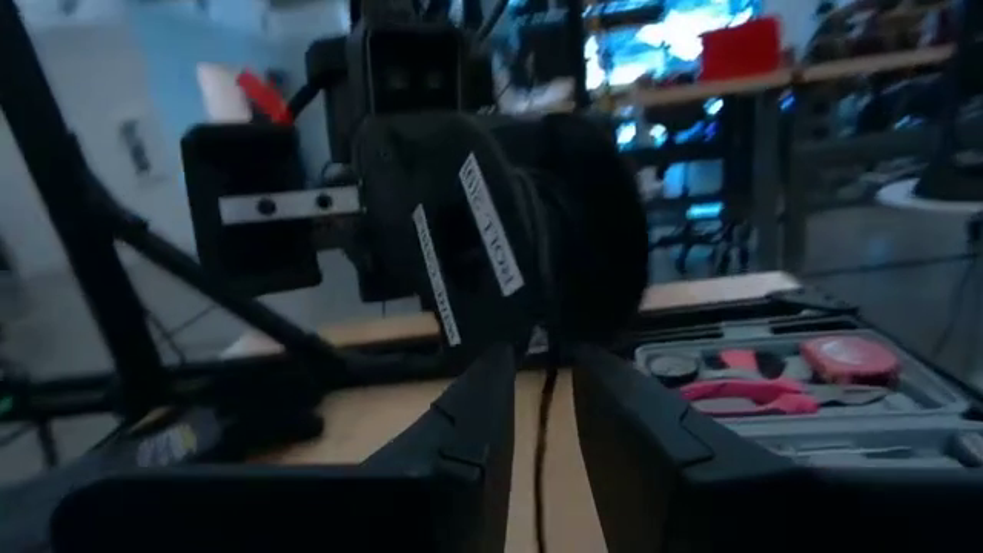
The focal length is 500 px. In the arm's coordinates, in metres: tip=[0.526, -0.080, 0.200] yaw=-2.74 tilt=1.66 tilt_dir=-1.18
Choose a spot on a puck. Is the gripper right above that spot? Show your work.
Puck: at (673, 369)
Spot straight below the gripper: below the image
Error right in the image ≈ 0.121 m
Error up in the image ≈ 0.289 m
Image right, in the arm's axes = (cos(yaw), sin(yaw)) = (cos(-2.74), sin(-2.74)) = (-0.920, -0.391)
Image up, in the arm's axes = (-sin(yaw), cos(yaw)) = (0.391, -0.920)
Move = error right × image right + error up × image up = 0.121 × (-0.920, -0.391) + 0.289 × (0.391, -0.920) = (0.002, -0.313) m
Target = tip + move = (0.526, -0.080) + (0.002, -0.313) = (0.528, -0.393) m
Distance to move = √(0.002² + (-0.313)²) = 0.313 m
Lined up (within 0.02 m)? 0.313 ≥ 0.02, so no
